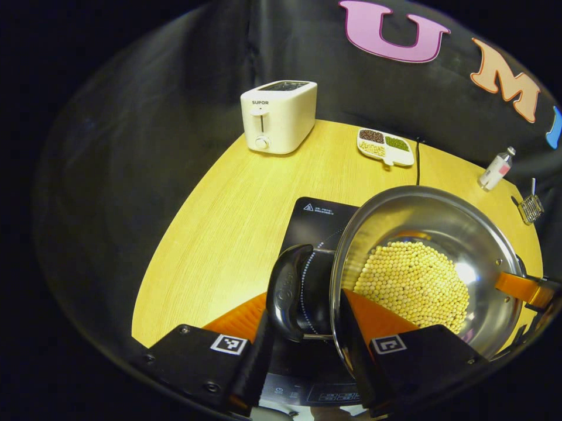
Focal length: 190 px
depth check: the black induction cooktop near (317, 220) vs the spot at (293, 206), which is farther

spot at (293, 206)

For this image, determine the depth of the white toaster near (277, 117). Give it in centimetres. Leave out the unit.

31.6

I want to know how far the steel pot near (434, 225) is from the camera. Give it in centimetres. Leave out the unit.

17.7

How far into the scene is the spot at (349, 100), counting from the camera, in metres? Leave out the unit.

0.466

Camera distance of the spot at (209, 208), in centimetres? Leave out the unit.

33.2

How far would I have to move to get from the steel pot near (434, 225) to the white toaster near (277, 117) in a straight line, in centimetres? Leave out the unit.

33.1

